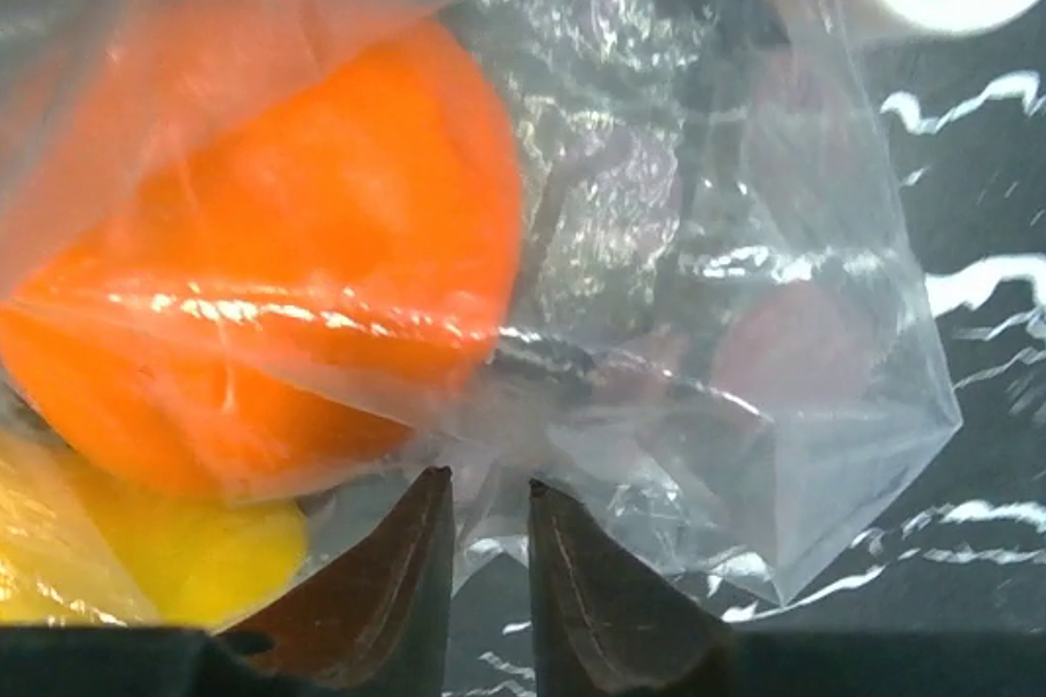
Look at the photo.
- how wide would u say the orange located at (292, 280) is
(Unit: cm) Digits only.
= 7.7
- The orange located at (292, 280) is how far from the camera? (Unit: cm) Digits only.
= 12.7
